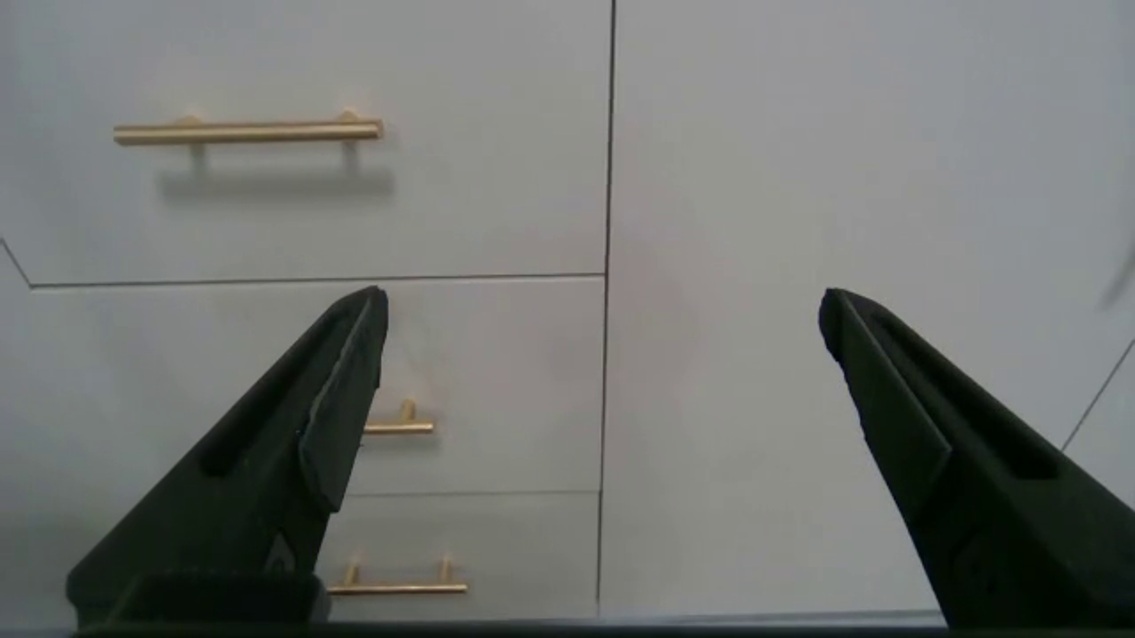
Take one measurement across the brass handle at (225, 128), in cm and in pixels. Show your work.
Real size ≈ 15.0 cm
Opposite edges: (114, 131), (381, 125)
Size in the image = sqrt((381 - 114)^2 + (131 - 125)^2) = 267 px
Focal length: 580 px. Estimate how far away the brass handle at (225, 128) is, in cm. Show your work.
Depth = focal length * real size / size in the image = 580 * 15.0 / 267 = 32.6 cm
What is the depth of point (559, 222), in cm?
38.8
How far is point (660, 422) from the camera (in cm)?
50.8
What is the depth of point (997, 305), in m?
0.45
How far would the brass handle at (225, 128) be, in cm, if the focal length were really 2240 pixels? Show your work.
Depth = focal length * real size / size in the image = 2240 * 15.0 / 267 = 125.8 cm
